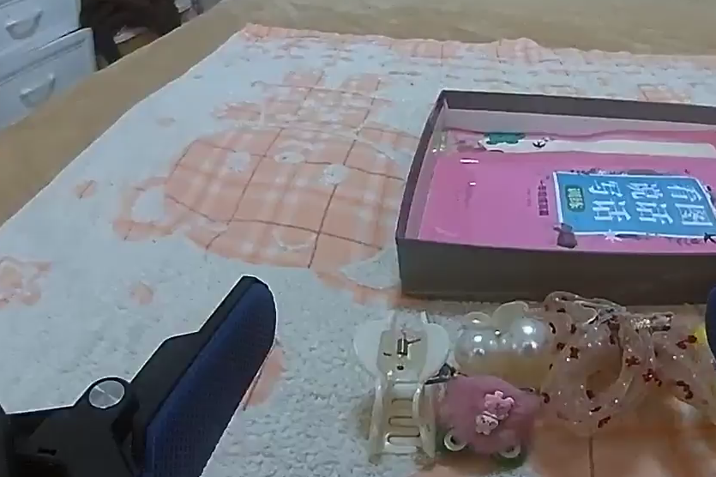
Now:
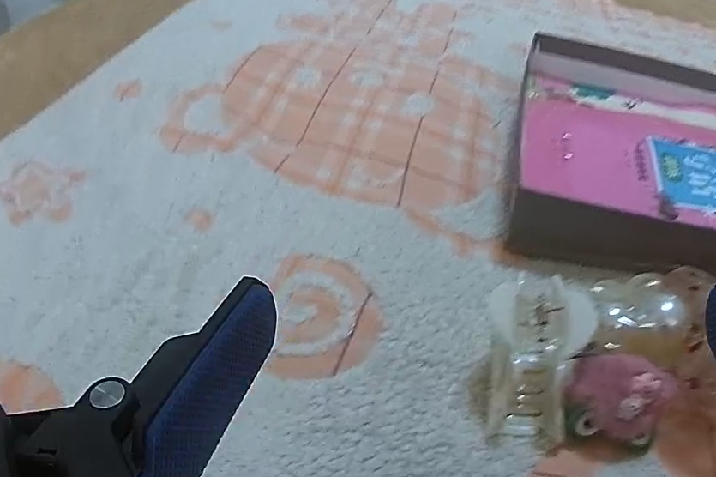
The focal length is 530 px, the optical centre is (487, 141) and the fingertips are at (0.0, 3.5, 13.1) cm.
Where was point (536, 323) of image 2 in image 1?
[396, 354]
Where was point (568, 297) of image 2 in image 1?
[427, 329]
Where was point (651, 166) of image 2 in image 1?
[553, 200]
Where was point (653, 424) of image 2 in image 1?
[522, 438]
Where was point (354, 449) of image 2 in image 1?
[257, 468]
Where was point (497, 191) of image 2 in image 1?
[396, 244]
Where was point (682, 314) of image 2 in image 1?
[543, 335]
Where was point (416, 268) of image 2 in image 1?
[318, 317]
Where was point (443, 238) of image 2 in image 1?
[346, 290]
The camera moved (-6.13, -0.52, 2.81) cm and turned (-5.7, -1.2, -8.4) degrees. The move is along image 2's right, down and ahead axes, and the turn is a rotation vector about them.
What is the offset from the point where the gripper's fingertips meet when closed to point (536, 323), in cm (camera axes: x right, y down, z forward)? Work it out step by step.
Match in image 1: (396, 354)
Lens distortion: too large to triangulate
Estimated depth ≈ 18.3 cm
Right of the camera ≈ 1.8 cm
Down from the camera ≈ 6.6 cm
Offset = (right, down, depth) - fingertips = (1.8, 6.6, 18.3) - (0.0, 3.5, 13.1) = (1.8, 3.1, 5.2) cm
Between the fingers? no
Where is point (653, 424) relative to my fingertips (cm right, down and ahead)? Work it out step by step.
Match in image 1: (522, 438)
Lens distortion: too large to triangulate
Estimated depth ≈ 17.1 cm
Right of the camera ≈ 6.2 cm
Down from the camera ≈ 10.6 cm
Offset = (right, down, depth) - fingertips = (6.2, 10.6, 17.1) - (0.0, 3.5, 13.1) = (6.2, 7.1, 4.0) cm
Between the fingers? no
